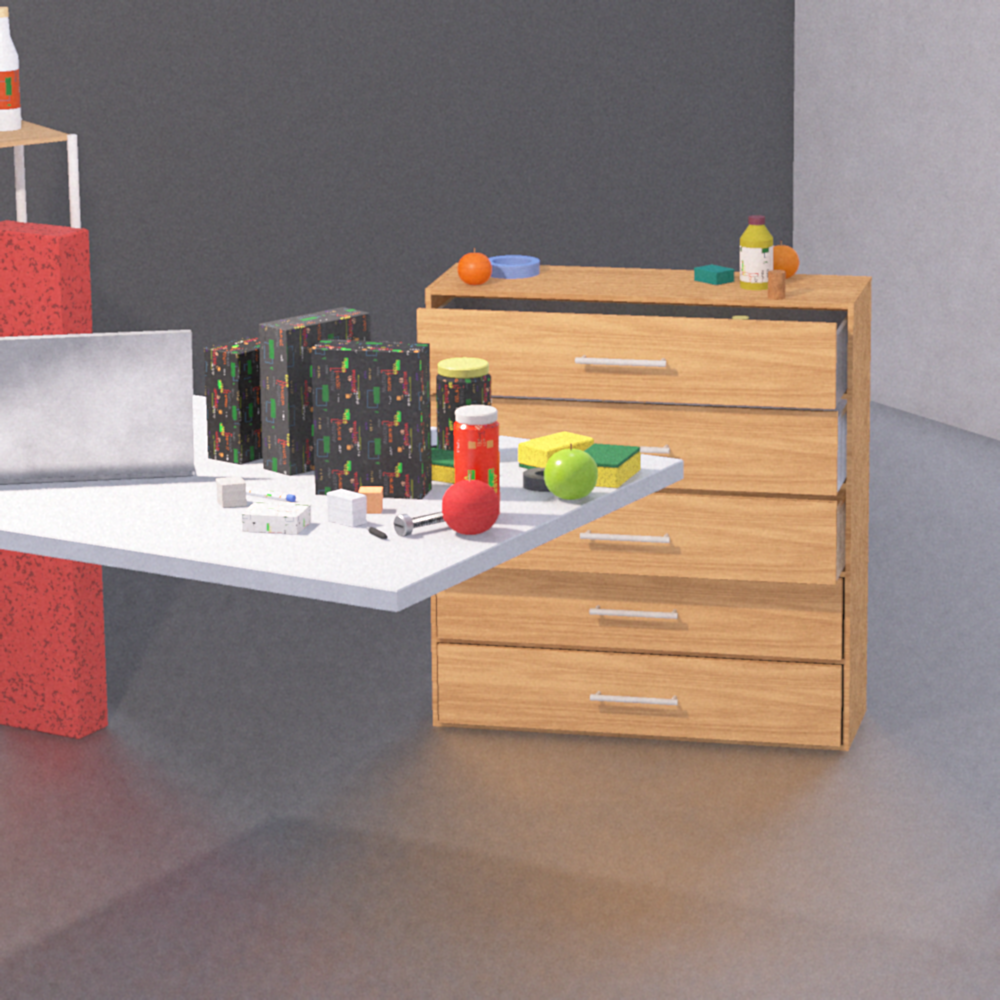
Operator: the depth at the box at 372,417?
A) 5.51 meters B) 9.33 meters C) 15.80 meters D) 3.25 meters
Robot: A) 5.51 meters
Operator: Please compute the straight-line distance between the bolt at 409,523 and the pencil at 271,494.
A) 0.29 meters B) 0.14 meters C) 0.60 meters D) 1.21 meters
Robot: A) 0.29 meters
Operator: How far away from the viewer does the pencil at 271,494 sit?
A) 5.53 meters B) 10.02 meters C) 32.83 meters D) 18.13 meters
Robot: A) 5.53 meters
